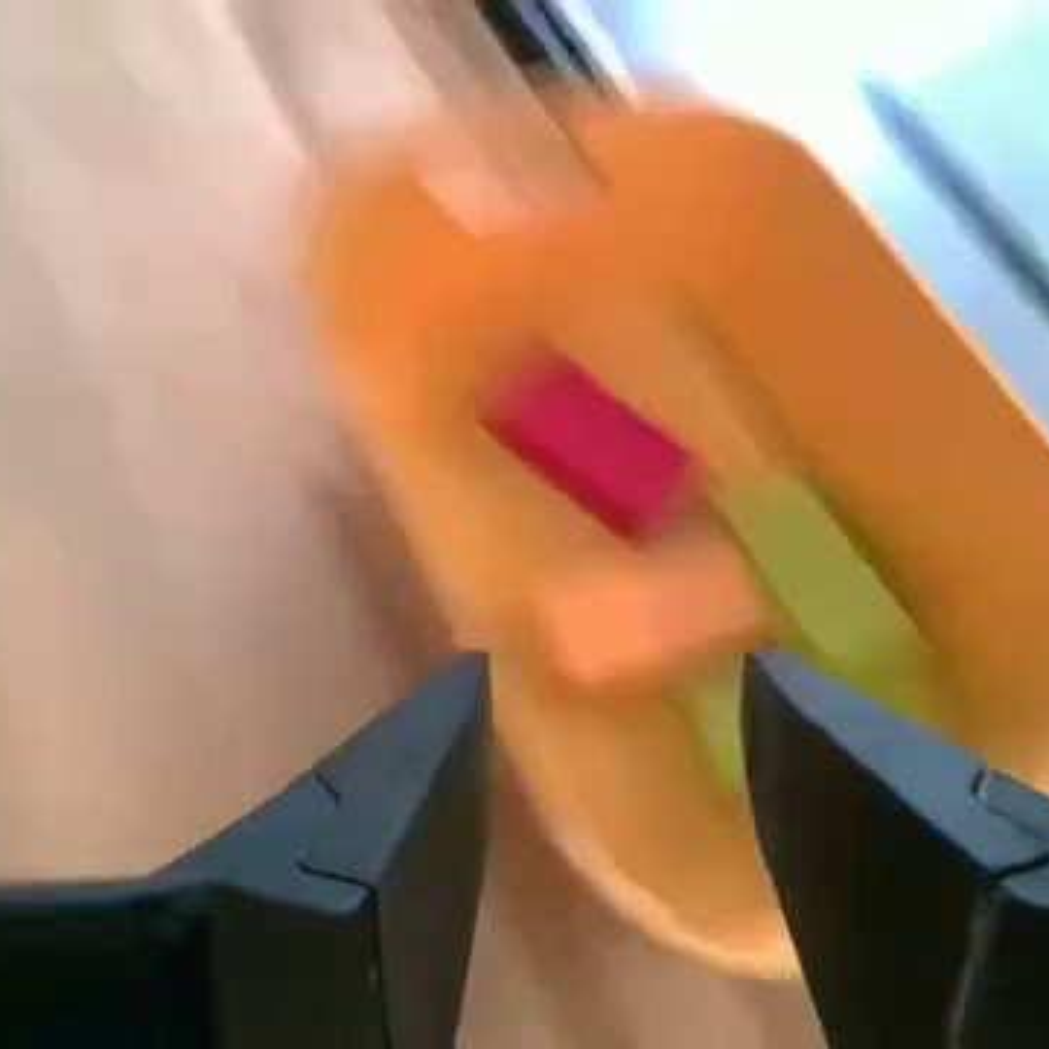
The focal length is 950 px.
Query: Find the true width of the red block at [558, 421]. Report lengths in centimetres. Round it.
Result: 3 centimetres
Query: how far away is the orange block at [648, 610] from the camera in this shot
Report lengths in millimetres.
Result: 252 millimetres
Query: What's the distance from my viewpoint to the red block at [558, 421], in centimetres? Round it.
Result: 27 centimetres
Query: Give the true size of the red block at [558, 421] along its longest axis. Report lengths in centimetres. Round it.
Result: 6 centimetres
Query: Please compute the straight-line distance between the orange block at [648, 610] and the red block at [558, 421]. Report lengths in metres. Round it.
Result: 0.06 metres
